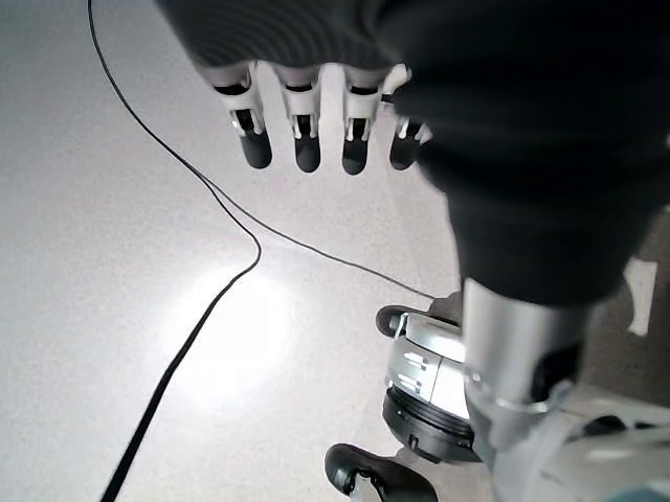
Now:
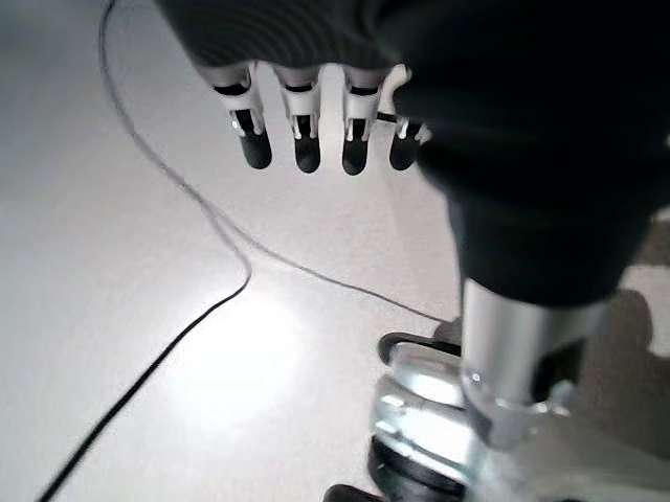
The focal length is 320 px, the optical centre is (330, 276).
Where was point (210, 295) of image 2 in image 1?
[213, 272]
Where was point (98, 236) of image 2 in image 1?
[98, 212]
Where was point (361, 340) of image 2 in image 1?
[360, 313]
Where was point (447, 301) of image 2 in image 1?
[442, 278]
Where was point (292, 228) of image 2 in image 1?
[294, 206]
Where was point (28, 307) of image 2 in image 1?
[31, 283]
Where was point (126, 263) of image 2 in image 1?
[128, 239]
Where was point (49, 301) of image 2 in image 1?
[52, 277]
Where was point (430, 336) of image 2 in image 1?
[426, 310]
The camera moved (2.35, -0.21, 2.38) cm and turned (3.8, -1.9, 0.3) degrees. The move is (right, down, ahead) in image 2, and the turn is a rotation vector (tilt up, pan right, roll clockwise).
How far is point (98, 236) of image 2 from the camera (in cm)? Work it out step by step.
Match in image 1: (98, 212)
Lens distortion: small
With the camera's turn undone = (98, 212) rotated by (-3.8, 1.9, -0.3) degrees = (116, 236)
Parallax in x = 116 - 98 = 18 px
Pixels from centre = 116 - 330 = -214 px
Depth = (focal length * move right - pixels from centre * move ahead) / parallax = (320 * 2.35 - (-214) * 2.38) / 18 = (752 - (-509.32)) / 18 = 1261.32 / 18 = 70.1 cm
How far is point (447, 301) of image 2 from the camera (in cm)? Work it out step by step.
Match in image 1: (442, 278)
Lens distortion: small
With the camera's turn undone = (442, 278) rotated by (-3.8, 1.9, -0.3) degrees = (454, 299)
Parallax in x = 454 - 447 = 7 px, too small to triangulate
Estimated depth ~ 58.0 cm
